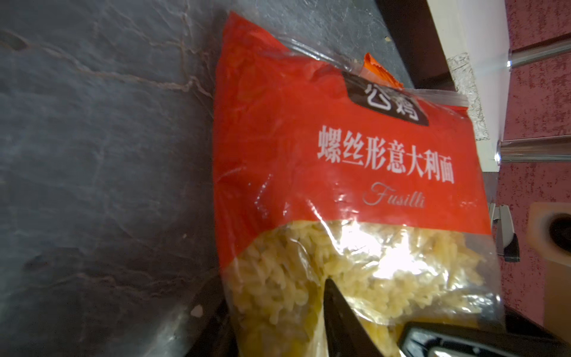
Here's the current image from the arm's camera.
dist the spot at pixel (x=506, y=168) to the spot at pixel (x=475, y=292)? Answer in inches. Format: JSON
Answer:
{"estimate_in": 33.0}
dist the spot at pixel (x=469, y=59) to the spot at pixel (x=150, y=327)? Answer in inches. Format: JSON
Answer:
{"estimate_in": 11.2}
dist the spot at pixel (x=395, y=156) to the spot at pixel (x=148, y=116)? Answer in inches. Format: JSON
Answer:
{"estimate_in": 4.6}
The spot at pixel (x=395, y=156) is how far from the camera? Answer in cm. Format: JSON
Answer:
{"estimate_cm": 9.9}
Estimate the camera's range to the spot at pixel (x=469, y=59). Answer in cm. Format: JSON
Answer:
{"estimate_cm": 17.4}
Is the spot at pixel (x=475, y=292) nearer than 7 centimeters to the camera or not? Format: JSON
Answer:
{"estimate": false}
